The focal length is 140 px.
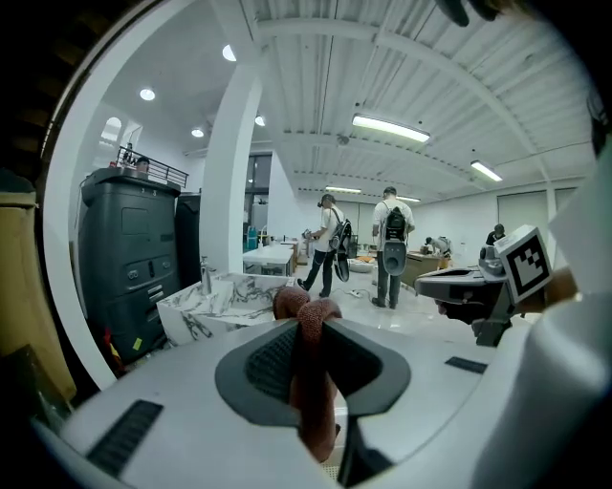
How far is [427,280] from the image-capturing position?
7.01 inches

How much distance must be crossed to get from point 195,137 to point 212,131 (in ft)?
21.361

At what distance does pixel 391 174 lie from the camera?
11.896ft

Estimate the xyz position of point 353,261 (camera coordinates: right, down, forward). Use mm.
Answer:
(1362, 487, 4276)

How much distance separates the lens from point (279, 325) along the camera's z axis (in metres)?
0.092

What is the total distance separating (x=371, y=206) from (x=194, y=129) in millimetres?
7848

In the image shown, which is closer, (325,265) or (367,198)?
(325,265)

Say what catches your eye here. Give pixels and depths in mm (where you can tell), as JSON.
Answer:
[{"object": "dark grey bin", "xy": [134, 257]}, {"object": "reddish-brown towel", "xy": [314, 382]}, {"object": "white pillar", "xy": [229, 191], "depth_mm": 835}]

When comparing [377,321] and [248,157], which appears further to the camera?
[377,321]

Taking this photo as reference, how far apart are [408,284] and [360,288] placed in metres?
0.991

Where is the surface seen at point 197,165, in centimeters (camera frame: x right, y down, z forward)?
(-522.8, -376.3, 533.0)

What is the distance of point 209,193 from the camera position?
83.7 centimetres

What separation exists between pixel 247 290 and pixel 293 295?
775 millimetres

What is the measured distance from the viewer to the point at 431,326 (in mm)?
1349

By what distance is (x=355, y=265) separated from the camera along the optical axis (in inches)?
158.29

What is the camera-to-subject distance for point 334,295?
7.913 feet

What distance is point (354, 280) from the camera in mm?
3283

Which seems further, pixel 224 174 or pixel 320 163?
pixel 320 163
